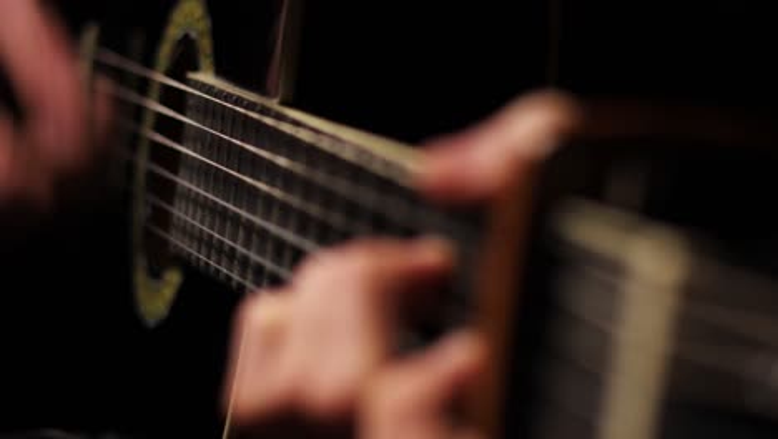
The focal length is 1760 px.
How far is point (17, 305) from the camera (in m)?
0.79
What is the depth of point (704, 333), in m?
0.38
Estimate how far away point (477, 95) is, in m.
0.53
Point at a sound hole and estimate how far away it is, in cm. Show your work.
Position in the image: (167, 158)
Opposite edges: (153, 273), (185, 35)
Size in pixels = √((185 − 153)² + (273 − 35)²) = 240 px
Real size ≈ 9.5 cm
Distance = focal length × real size / size in pixels = 1760 × 9.5 / 240 = 69.7 cm
